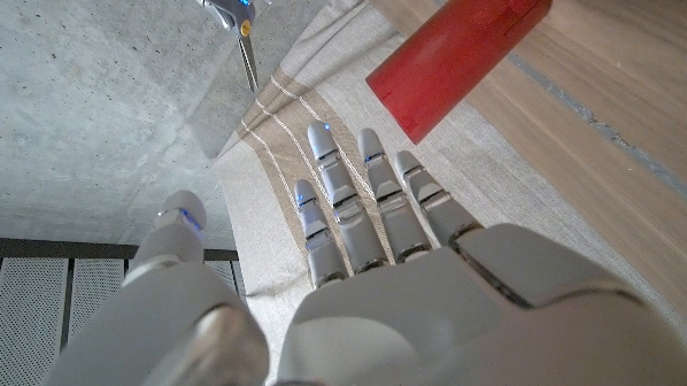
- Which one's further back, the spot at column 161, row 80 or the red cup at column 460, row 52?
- the spot at column 161, row 80
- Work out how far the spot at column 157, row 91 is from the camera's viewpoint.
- ~87.2 centimetres
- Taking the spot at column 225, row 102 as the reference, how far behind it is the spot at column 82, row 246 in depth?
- ~16.4 centimetres
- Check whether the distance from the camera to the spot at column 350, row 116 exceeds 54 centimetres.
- yes
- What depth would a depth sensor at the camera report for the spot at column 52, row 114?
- ~78.4 centimetres
